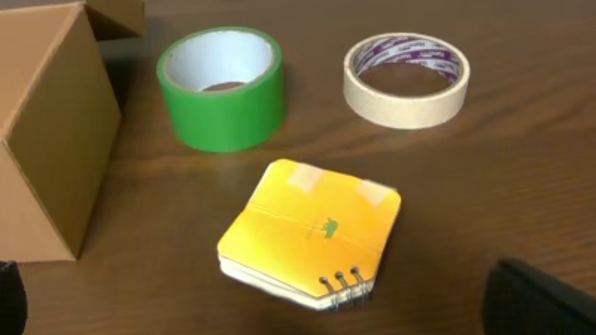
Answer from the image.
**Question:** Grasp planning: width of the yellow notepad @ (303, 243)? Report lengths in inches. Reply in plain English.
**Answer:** A gripper closing on the yellow notepad @ (303, 243) needs an opening of about 3.1 inches.

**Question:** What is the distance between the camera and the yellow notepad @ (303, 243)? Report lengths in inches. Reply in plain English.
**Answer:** Along the camera's viewing axis, the yellow notepad @ (303, 243) is 10.2 inches out.

